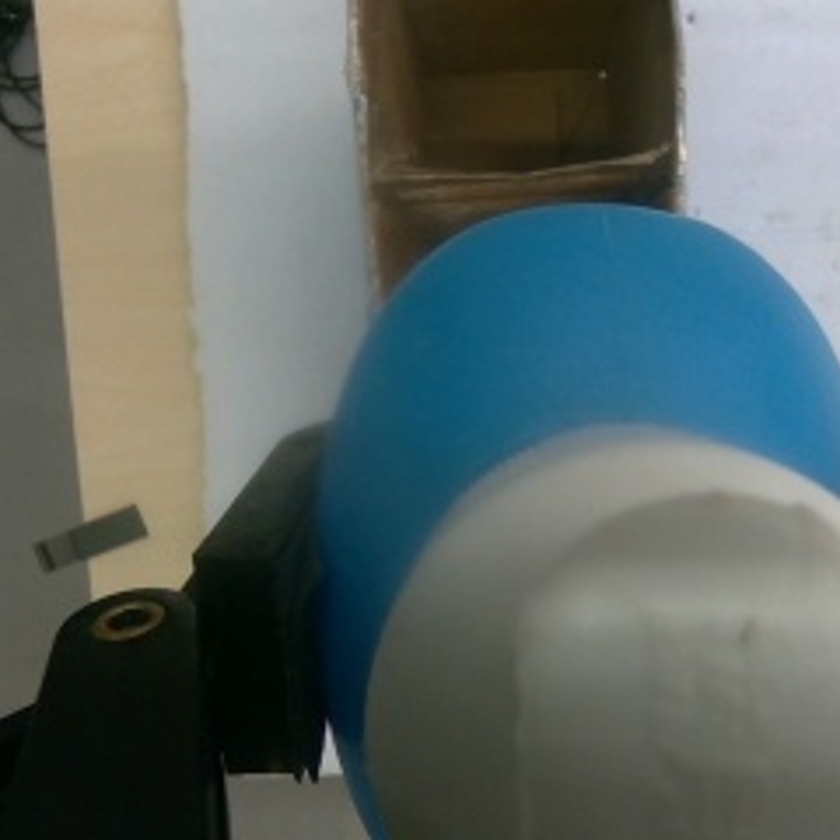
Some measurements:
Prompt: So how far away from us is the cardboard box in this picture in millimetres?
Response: 405

